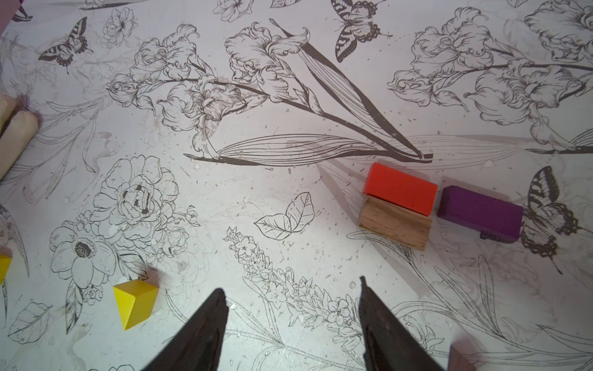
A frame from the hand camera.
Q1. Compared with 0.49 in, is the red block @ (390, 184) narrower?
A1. No.

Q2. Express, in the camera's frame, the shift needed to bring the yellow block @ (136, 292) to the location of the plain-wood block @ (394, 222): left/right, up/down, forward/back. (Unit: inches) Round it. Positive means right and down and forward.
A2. 10, -3, 0

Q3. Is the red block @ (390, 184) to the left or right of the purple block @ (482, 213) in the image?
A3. left

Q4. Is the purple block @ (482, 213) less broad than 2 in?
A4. Yes.

